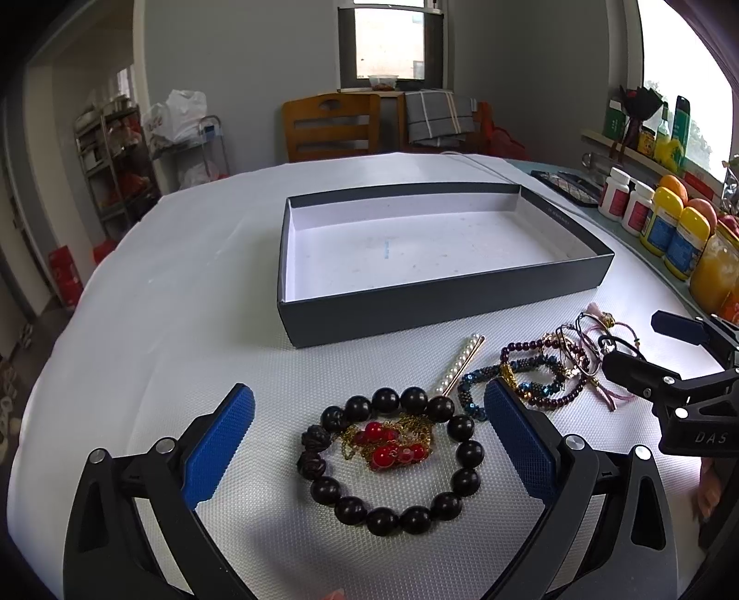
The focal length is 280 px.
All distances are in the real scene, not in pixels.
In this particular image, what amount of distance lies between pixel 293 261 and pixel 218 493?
19.1cm

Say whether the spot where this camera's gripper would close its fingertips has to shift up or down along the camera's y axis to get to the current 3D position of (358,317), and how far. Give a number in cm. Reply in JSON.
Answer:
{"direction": "up", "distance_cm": 2.7}

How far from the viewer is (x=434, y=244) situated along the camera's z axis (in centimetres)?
26.6

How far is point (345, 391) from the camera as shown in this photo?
158 mm

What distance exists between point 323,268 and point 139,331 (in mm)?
183

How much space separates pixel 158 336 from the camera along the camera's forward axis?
0.19 m

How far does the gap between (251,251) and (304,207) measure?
7.3 centimetres

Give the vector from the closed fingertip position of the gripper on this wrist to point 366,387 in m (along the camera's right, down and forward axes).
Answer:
(-0.002, 0.013, 0.029)

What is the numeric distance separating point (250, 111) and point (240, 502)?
4.365ft

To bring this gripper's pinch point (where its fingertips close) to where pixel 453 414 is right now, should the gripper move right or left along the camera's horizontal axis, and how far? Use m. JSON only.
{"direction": "right", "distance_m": 0.046}

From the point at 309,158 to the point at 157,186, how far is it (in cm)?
80.4

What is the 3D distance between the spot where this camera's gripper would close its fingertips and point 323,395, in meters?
0.04

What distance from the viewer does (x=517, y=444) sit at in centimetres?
7.5

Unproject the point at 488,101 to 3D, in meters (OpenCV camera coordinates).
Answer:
(0.573, -0.977, 1.019)

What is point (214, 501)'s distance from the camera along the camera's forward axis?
10.4cm

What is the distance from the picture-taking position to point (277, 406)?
0.15m

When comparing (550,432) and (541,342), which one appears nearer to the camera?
(550,432)

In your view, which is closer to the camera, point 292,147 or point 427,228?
point 427,228

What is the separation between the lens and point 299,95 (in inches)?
37.71

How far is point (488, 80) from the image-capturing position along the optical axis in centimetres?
94.4

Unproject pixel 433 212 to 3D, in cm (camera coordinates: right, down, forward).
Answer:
(7.4, -10.8, 31.5)

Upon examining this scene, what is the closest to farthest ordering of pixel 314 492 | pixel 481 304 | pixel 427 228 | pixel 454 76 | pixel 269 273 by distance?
1. pixel 314 492
2. pixel 481 304
3. pixel 269 273
4. pixel 427 228
5. pixel 454 76

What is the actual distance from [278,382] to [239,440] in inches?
2.91

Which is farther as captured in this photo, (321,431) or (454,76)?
(454,76)

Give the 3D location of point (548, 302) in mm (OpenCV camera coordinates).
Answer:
(152, -2, 207)

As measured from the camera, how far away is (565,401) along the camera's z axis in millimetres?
138

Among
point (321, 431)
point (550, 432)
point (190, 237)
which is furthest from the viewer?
point (190, 237)
